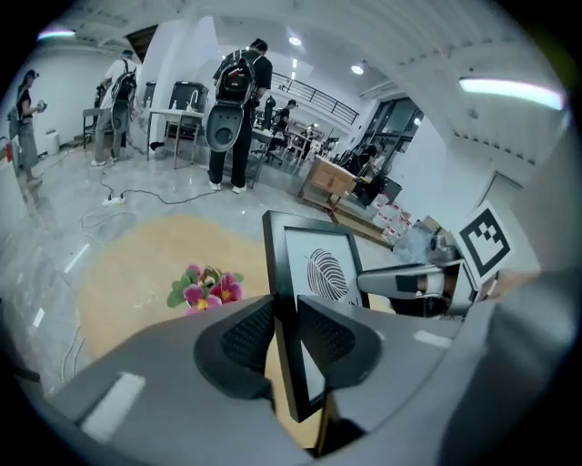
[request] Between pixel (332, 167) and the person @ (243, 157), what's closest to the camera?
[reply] the person @ (243, 157)
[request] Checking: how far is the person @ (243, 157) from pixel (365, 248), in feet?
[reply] 7.1 feet
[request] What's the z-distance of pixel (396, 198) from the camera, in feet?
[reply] 10.2 feet
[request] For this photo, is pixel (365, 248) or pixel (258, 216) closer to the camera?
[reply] pixel (258, 216)
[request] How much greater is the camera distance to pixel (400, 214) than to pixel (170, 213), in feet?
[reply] 4.6 feet
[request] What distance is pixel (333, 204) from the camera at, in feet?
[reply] 7.7 feet
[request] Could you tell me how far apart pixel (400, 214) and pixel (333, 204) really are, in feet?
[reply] 5.1 feet
